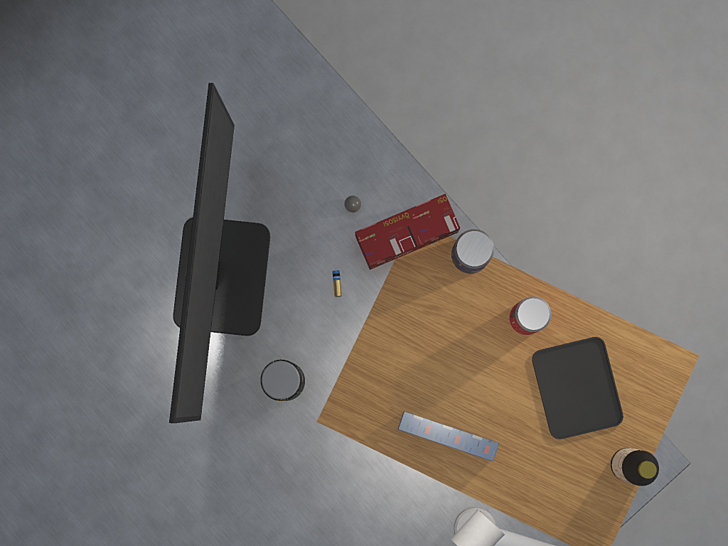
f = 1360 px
How distant is the jar @ x=282, y=380 from the bottle @ x=635, y=466?
0.65 m

At what distance from the camera does the ball @ x=352, y=203 appear?
That's 2.63 m.

From where this photo was taken, how far away is the bottle @ x=635, y=466?
Around 2.44 m.

Which one is farther, camera-wise: the surface at x=724, y=141 or the can @ x=472, y=251?
The surface at x=724, y=141 is more distant.

Tell me if the jar @ x=282, y=380 is nearer to the camera than 3 m.
yes

How far does the camera sit from the surface at x=394, y=234?
Approximately 2.58 m.

The surface at x=212, y=262 is less than 1 m from camera, true?
no

